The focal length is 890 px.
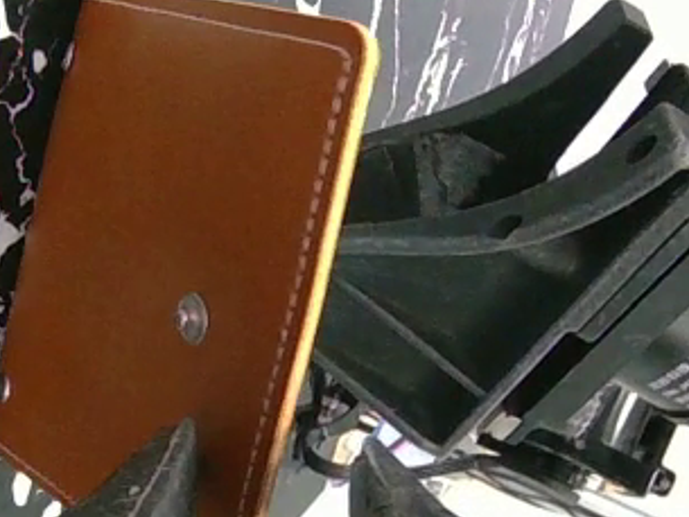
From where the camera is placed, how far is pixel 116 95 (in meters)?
0.173

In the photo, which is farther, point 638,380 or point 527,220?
point 638,380

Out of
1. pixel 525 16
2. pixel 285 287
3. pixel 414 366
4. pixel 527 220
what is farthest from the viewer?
pixel 525 16

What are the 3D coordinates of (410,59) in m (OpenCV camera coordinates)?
(0.026, -0.081, 0.374)

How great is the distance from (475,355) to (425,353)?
1.3 centimetres

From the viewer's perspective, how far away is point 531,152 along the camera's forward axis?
0.852ft

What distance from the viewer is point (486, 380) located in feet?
0.733

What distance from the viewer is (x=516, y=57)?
532mm

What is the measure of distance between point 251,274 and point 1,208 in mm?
67

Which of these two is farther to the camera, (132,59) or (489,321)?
(489,321)

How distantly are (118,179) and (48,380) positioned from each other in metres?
0.046

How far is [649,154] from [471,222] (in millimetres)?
41

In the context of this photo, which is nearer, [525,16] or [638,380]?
[638,380]

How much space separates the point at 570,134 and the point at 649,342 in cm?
6.7

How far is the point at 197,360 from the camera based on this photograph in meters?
0.155

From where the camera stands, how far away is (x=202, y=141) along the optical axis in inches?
6.19

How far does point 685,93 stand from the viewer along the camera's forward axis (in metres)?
0.218

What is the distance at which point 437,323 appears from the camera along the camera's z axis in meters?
0.226

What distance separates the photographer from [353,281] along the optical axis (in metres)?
0.226

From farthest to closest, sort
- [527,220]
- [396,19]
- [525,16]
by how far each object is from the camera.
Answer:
[525,16] → [396,19] → [527,220]

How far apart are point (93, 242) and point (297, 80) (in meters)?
0.057

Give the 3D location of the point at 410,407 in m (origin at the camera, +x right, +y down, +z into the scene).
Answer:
(0.017, 0.039, 0.233)

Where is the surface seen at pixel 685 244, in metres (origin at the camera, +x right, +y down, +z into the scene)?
(0.073, -0.003, 0.196)
